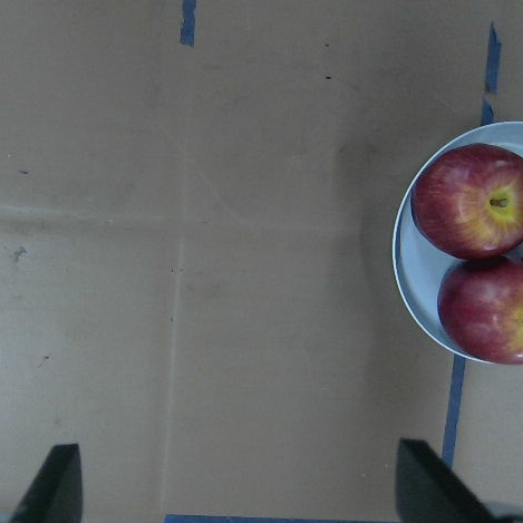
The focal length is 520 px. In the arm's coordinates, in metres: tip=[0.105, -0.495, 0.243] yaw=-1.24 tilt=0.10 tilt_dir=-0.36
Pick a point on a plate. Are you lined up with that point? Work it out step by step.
Plate: pixel (422, 267)
Going straight down, the gripper lands at: (197, 333)
Offset right in the image ≈ 0.176 m
Offset up in the image ≈ 0.047 m
Image right, in the arm's axes = (cos(yaw), sin(yaw)) = (cos(-1.24), sin(-1.24)) = (0.325, -0.946)
Image up, in the arm's axes = (-sin(yaw), cos(yaw)) = (0.946, 0.325)
Move = offset right × image right + offset up × image up = 0.176 × (0.325, -0.946) + 0.047 × (0.946, 0.325) = (0.102, -0.151) m
New position = tip + move = (0.105, -0.495) + (0.102, -0.151) = (0.207, -0.646) m
Length of the move = √(0.102² + (-0.151)²) = 0.182 m
Lined up (within 0.02 m)? 0.182 ≥ 0.02, so no
